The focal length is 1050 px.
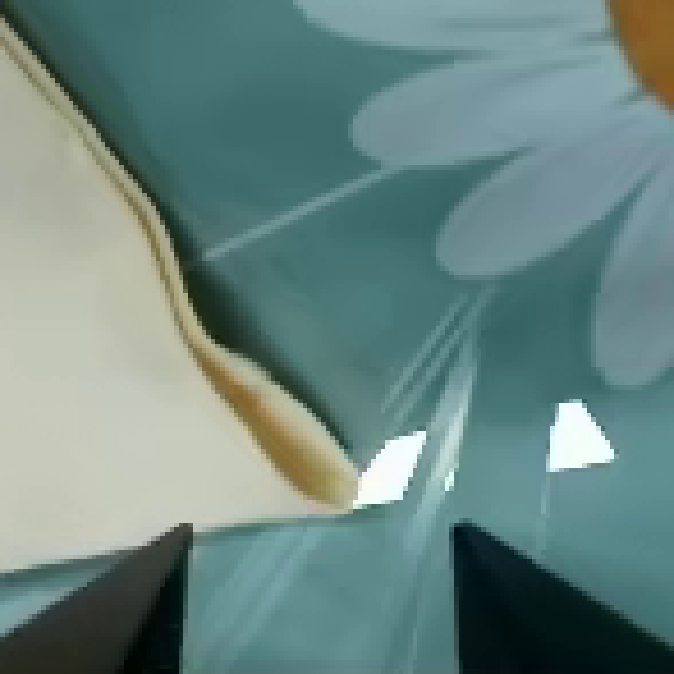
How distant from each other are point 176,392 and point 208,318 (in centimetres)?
2.5

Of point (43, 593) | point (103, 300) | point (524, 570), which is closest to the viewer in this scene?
point (524, 570)

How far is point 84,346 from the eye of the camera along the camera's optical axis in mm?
245

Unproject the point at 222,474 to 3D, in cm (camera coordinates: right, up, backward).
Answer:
(-2.8, -3.3, -25.3)

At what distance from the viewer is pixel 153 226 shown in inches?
8.32

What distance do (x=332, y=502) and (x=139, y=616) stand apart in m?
0.095

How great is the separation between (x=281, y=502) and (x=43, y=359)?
2.67 inches

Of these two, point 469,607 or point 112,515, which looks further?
point 112,515

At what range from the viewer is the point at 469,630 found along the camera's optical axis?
0.597 ft

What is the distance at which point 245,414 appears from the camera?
236 mm

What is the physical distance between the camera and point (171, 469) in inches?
10.28

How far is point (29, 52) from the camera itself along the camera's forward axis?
0.199 metres

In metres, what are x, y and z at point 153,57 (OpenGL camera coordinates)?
(-0.033, 0.050, -0.187)

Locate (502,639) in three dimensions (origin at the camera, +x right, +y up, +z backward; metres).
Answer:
(0.026, -0.047, -0.164)

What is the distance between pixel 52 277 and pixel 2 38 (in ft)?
0.186

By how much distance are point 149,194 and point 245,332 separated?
3.5 cm

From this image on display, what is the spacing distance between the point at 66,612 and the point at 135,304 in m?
0.093

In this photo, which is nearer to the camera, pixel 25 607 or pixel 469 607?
pixel 469 607

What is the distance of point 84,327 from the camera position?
24.1 cm

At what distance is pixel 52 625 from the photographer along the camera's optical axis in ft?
0.469

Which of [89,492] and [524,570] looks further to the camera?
[89,492]

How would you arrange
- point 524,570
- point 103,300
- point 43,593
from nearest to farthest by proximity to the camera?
point 524,570 → point 103,300 → point 43,593

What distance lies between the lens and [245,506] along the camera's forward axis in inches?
10.10
